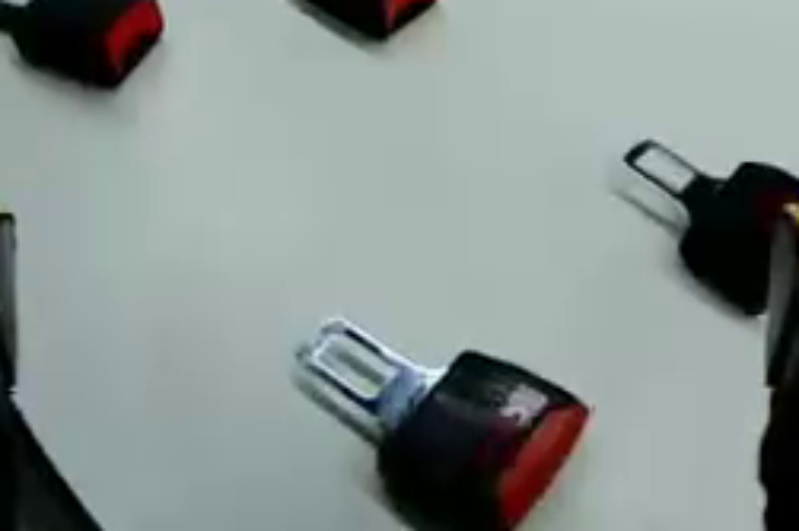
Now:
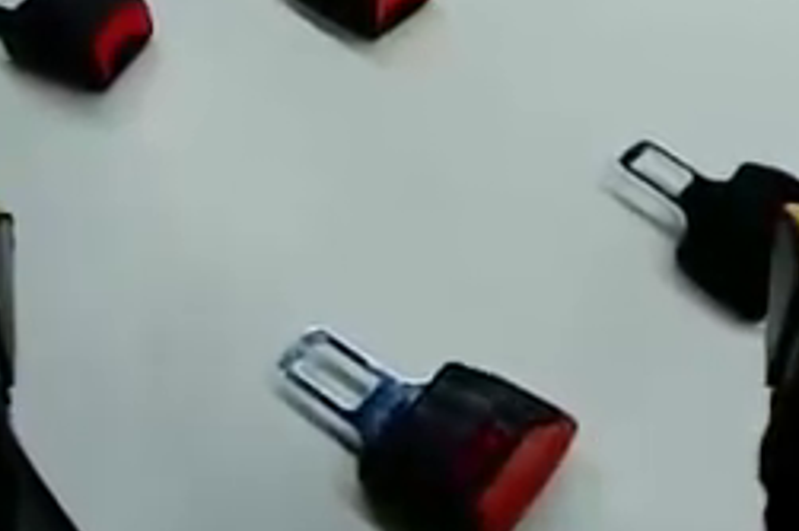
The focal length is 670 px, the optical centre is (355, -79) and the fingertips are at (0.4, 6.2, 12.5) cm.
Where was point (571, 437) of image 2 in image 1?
[584, 422]
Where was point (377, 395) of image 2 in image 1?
[394, 385]
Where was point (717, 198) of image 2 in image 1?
[717, 195]
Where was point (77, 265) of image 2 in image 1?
[89, 260]
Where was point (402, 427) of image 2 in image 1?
[420, 415]
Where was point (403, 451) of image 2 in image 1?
[420, 439]
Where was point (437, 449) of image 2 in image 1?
[454, 436]
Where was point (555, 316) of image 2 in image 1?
[561, 308]
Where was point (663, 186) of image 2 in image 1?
[666, 183]
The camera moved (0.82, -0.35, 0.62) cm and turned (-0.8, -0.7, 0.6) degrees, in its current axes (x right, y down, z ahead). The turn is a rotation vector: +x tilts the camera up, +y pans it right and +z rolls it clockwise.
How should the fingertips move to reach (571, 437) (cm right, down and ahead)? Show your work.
In image 1: (584, 422)
Lens distortion: too large to triangulate
Estimated depth: about 14.1 cm
Right of the camera: about 6.1 cm
Down from the camera: about 14.7 cm
Offset = (right, down, depth) - fingertips = (6.1, 14.7, 14.1) - (0.4, 6.2, 12.5) = (5.7, 8.5, 1.6) cm
Between the fingers? no
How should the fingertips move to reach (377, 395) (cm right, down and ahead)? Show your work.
In image 1: (394, 385)
Lens distortion: too large to triangulate
Estimated depth: about 16.3 cm
Right of the camera: about 0.6 cm
Down from the camera: about 14.1 cm
Offset = (right, down, depth) - fingertips = (0.6, 14.1, 16.3) - (0.4, 6.2, 12.5) = (0.2, 7.9, 3.8) cm
Between the fingers? no
